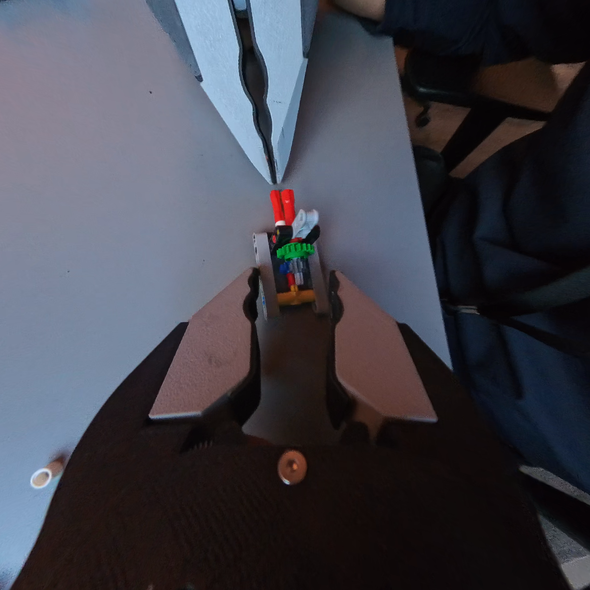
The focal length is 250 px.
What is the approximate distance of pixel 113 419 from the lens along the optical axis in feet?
0.203

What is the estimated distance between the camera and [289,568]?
1.51 inches

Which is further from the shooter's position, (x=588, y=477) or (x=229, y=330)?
(x=588, y=477)

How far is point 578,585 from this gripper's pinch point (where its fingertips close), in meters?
1.647

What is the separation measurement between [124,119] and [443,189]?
1.096 ft

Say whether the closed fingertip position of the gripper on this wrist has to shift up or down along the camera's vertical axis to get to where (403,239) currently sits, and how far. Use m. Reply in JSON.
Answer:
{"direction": "up", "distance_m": 0.028}

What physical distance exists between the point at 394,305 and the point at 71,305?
0.194 metres

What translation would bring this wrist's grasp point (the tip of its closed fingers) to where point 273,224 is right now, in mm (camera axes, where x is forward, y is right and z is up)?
(16, -14, 33)

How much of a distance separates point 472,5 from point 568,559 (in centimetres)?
163.8

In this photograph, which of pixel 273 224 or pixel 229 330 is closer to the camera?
pixel 229 330

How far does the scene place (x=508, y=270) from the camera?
0.598 ft

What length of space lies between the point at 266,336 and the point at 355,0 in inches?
11.74

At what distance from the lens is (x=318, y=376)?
0.497ft

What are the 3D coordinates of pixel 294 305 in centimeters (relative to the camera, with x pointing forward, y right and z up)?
(15.8, 0.0, -0.7)

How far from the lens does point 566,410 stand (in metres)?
0.160

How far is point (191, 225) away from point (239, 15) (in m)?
0.140

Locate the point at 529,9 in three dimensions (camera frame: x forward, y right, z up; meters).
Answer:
(0.216, 0.205, 0.249)

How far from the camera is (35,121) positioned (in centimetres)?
14.9

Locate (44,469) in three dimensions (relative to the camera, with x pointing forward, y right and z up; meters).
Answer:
(0.104, -0.106, -0.073)

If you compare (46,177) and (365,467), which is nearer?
(365,467)

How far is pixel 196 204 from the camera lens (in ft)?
0.524

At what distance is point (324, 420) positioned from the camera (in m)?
0.146

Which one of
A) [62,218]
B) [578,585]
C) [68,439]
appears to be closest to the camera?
[68,439]

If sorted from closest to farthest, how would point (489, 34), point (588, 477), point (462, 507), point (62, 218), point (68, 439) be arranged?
point (462, 507) → point (68, 439) → point (62, 218) → point (588, 477) → point (489, 34)

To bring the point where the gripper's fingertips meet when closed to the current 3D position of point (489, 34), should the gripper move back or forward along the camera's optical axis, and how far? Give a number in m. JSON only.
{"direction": "forward", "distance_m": 0.097}

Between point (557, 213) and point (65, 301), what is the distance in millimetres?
305

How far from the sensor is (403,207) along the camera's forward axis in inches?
7.79
